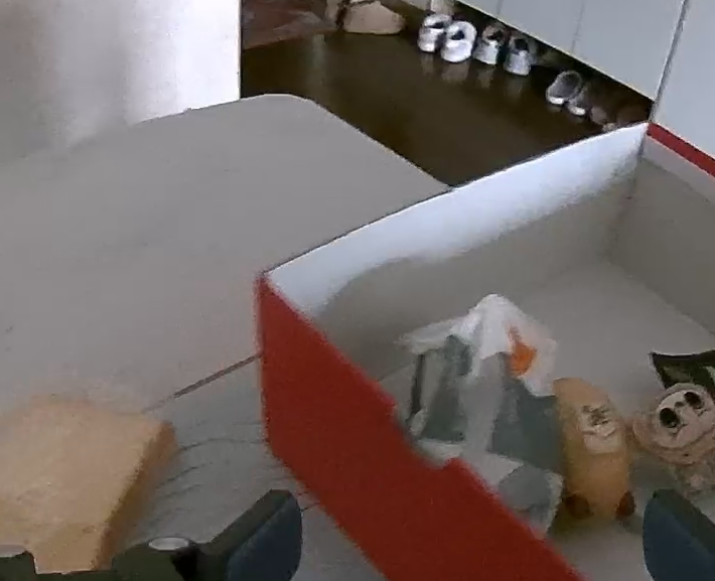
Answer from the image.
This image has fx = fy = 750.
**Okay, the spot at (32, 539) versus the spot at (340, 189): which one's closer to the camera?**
The spot at (32, 539), it seems.

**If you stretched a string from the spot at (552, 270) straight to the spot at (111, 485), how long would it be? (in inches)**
Best guess: 11.5 inches.

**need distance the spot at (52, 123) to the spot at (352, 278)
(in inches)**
My estimate is 42.5 inches.

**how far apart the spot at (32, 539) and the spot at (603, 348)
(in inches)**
About 12.9 inches, straight-line.

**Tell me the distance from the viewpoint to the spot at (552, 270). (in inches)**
Roughly 18.3 inches.

